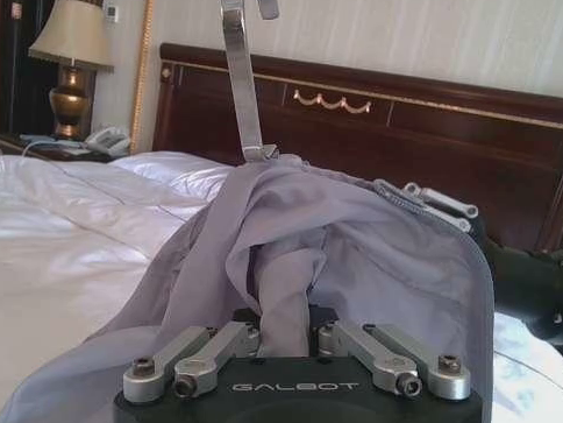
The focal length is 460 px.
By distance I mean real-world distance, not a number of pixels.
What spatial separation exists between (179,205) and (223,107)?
1.01m

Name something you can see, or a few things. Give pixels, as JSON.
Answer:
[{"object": "shirt", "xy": [348, 265]}]

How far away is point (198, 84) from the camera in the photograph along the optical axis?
2272mm

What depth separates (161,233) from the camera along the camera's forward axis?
44.59 inches

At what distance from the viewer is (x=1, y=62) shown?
323.9 cm

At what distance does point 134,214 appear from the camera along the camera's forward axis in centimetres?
121.2

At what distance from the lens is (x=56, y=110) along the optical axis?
2.46 metres

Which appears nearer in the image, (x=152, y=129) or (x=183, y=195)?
(x=183, y=195)

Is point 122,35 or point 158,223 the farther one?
point 122,35

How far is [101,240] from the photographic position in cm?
109.5

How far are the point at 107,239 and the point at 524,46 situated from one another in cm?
152.6

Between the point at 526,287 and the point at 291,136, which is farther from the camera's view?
the point at 291,136

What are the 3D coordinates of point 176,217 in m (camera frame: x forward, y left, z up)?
(1.247, 0.291, -0.016)

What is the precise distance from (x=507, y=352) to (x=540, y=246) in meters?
0.92

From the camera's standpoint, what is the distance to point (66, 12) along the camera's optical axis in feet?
7.54

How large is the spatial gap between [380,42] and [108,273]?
4.765ft

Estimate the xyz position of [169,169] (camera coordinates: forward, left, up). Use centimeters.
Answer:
(193.9, 48.2, 17.9)

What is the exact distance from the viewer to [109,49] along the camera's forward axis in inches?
103.06
